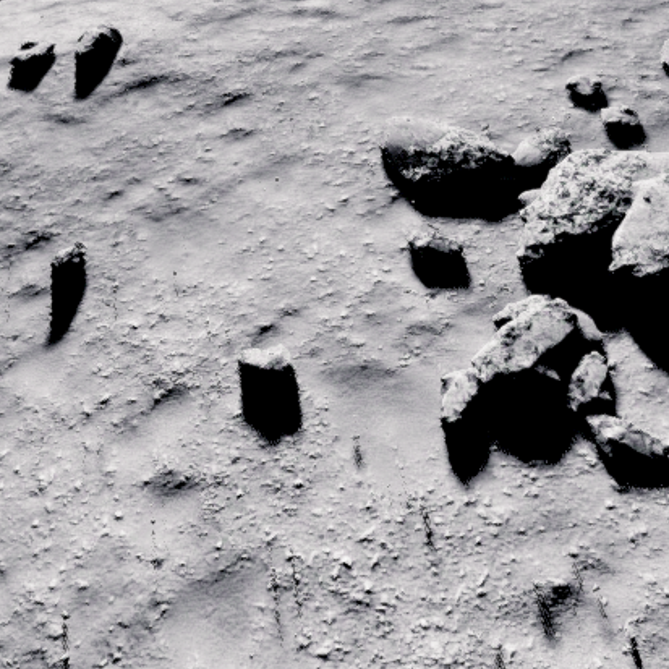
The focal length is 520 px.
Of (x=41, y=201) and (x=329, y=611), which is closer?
(x=329, y=611)

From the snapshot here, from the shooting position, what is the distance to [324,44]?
385 inches

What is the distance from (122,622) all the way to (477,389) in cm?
422

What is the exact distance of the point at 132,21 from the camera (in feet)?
37.9

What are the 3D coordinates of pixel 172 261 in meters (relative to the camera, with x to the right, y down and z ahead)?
(-2.38, -1.10, 7.56)

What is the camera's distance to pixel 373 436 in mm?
5738

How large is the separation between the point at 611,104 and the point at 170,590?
887 centimetres

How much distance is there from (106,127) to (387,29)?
576 cm

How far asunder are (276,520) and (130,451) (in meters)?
1.95

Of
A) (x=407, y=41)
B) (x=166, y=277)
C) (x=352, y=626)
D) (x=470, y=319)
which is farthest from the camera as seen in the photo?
(x=407, y=41)

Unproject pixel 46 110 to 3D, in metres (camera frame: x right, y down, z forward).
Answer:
(-5.86, -4.57, 10.15)

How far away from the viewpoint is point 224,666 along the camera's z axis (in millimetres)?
4946

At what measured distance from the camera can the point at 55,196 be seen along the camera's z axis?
877 cm

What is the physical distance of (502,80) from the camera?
8.46m

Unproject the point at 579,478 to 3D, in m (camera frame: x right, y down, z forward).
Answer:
(2.39, 1.38, 5.21)

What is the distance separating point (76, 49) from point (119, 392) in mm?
8381

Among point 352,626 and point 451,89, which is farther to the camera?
point 451,89

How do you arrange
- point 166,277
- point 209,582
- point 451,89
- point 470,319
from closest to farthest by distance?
point 209,582, point 470,319, point 166,277, point 451,89

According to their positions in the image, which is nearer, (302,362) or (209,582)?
(209,582)

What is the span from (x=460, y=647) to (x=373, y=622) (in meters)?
0.77

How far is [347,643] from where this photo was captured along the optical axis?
488cm

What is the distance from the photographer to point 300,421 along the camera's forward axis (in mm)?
5951

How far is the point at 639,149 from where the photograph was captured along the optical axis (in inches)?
288
